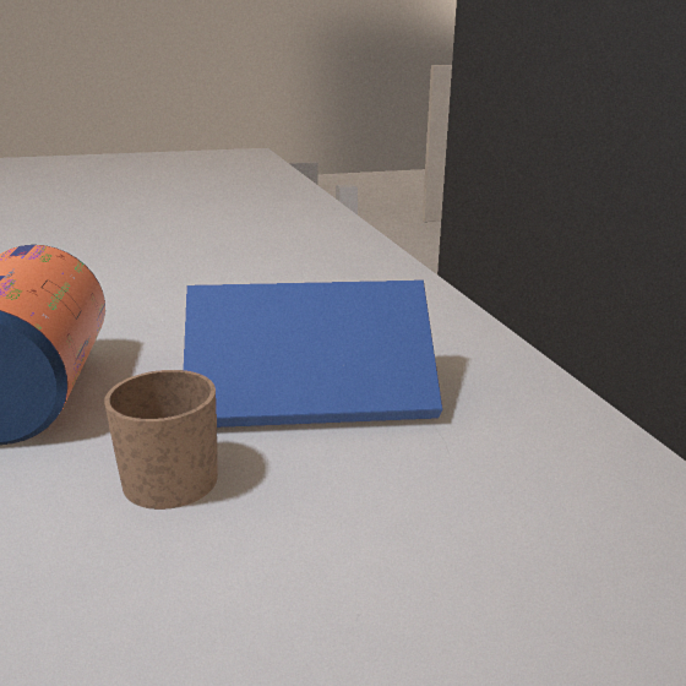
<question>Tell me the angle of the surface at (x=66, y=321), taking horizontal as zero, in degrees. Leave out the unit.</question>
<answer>64</answer>
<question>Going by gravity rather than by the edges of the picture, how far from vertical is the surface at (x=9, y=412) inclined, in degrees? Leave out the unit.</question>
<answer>0</answer>
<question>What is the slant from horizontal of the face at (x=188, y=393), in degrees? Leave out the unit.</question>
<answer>88</answer>
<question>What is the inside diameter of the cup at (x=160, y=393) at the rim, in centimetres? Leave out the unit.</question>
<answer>4.3</answer>
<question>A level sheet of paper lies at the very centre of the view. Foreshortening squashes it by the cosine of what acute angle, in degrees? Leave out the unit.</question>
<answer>66</answer>
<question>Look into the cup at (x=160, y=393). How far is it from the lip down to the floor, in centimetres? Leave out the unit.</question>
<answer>4.2</answer>
